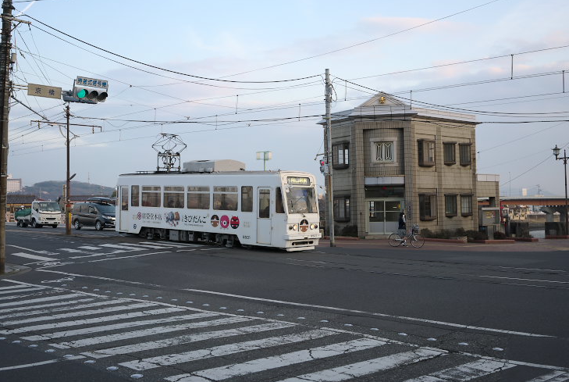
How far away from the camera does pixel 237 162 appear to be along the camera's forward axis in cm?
2741

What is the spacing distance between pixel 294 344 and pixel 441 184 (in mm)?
31188

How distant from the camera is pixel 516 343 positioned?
26.2 ft

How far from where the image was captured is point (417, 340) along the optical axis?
8.27 m

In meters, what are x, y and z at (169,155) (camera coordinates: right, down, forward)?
(-7.20, -2.20, 33.48)

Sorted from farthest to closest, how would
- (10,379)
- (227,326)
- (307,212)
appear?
(307,212) > (227,326) > (10,379)

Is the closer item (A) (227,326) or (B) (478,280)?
(A) (227,326)

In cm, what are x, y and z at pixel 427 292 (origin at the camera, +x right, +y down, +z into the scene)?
(345, 245, 1286)

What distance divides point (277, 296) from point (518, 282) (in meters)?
6.83

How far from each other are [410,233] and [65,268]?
17474mm

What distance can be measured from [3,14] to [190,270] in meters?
10.2

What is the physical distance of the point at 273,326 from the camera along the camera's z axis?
30.4ft

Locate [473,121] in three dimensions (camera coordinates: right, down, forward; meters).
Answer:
(13.83, -5.09, 39.05)

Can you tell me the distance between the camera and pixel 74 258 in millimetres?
22210

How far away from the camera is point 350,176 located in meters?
35.8

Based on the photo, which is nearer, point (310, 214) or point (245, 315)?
point (245, 315)

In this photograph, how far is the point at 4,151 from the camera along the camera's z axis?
17.9 m

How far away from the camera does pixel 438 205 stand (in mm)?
36826

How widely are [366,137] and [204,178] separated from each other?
13884mm

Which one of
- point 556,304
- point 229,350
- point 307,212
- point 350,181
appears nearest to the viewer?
point 229,350

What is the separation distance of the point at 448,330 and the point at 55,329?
677cm

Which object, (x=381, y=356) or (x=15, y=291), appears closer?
(x=381, y=356)

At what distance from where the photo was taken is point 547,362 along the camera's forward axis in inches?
275
